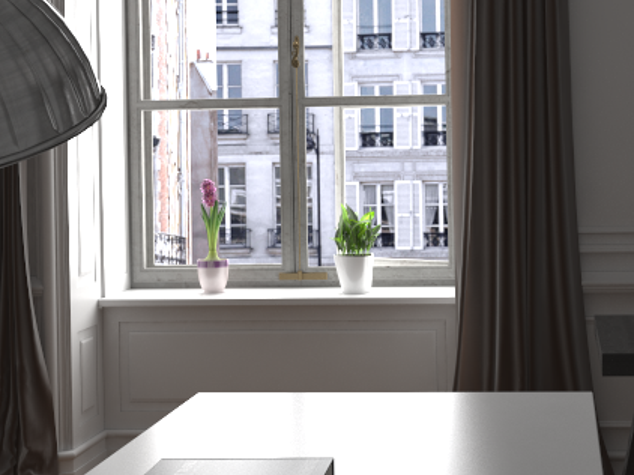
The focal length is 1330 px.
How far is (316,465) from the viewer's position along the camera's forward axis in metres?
1.96

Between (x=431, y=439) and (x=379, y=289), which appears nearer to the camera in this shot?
(x=431, y=439)

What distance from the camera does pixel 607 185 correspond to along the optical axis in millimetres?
4836

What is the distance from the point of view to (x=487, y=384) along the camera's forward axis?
4787mm

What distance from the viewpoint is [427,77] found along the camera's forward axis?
846 cm

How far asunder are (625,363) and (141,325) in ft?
8.53

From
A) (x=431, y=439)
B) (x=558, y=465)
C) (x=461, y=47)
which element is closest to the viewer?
(x=558, y=465)

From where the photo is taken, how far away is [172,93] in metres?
8.60

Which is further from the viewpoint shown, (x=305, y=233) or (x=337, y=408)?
(x=305, y=233)

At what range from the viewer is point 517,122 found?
4.71m

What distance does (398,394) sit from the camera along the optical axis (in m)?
3.01

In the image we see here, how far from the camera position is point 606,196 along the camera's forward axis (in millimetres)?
4838

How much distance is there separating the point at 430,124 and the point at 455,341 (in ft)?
11.0

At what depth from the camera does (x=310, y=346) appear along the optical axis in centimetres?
544

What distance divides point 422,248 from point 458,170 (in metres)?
3.75

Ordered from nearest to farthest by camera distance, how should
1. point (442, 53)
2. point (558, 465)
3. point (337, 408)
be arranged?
point (558, 465), point (337, 408), point (442, 53)

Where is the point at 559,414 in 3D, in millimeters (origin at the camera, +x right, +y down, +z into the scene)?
(501, 364, 2740)

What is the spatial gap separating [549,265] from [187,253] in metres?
4.22

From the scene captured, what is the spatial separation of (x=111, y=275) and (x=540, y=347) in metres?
1.89

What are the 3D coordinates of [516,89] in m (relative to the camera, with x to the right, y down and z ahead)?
(0.71, -0.53, 4.71)

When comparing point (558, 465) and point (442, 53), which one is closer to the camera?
point (558, 465)

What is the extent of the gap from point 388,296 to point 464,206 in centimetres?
69

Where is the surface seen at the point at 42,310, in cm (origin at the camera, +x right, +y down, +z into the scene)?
(-104, 27, 523)
